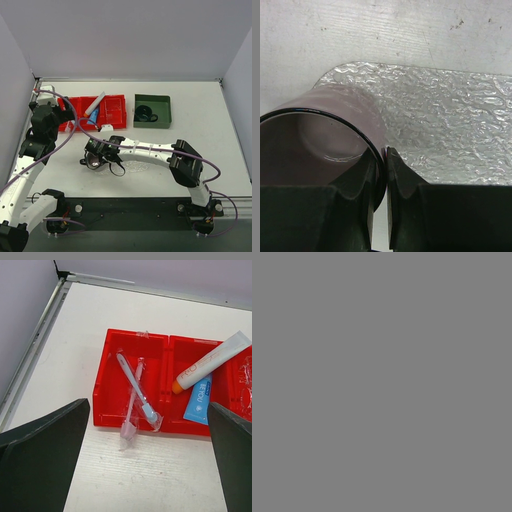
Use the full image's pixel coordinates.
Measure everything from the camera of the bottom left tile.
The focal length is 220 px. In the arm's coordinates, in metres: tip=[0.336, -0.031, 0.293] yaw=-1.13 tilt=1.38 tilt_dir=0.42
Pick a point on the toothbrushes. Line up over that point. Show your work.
Toothbrushes: pixel (133, 383)
Where the gripper would land: (139, 463)
Error right in the image ≈ -0.017 m
Error up in the image ≈ 0.139 m
Image right, in the arm's axes = (cos(yaw), sin(yaw)) = (cos(-1.13), sin(-1.13)) = (0.427, -0.904)
Image up, in the arm's axes = (-sin(yaw), cos(yaw)) = (0.904, 0.427)
Move = error right × image right + error up × image up = -0.017 × (0.427, -0.904) + 0.139 × (0.904, 0.427) = (0.118, 0.075) m
New position = tip + move = (0.336, -0.031) + (0.118, 0.075) = (0.454, 0.044) m
Length of the move = √(0.118² + 0.075²) = 0.140 m
Lined up already (within 0.02 m)? 0.140 ≥ 0.02, so no
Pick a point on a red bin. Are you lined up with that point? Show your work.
Red bin: pixel (98, 394)
Where the gripper would land: (139, 463)
Error right in the image ≈ -0.074 m
Error up in the image ≈ 0.096 m
Image right, in the arm's axes = (cos(yaw), sin(yaw)) = (cos(-1.13), sin(-1.13)) = (0.427, -0.904)
Image up, in the arm's axes = (-sin(yaw), cos(yaw)) = (0.904, 0.427)
Move = error right × image right + error up × image up = -0.074 × (0.427, -0.904) + 0.096 × (0.904, 0.427) = (0.055, 0.108) m
New position = tip + move = (0.336, -0.031) + (0.055, 0.108) = (0.391, 0.077) m
Length of the move = √(0.055² + 0.108²) = 0.121 m
Lined up (within 0.02 m)? 0.121 ≥ 0.02, so no
